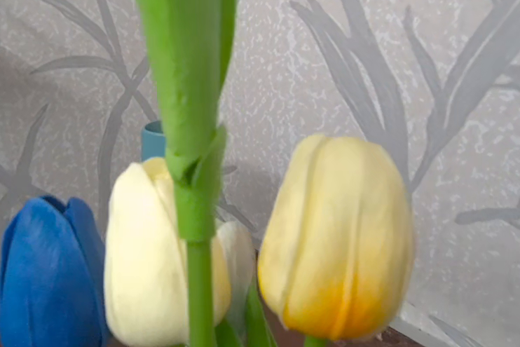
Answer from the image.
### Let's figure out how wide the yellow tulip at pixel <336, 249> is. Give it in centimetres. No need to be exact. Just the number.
3

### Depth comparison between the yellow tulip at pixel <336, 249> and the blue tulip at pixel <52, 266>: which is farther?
blue tulip

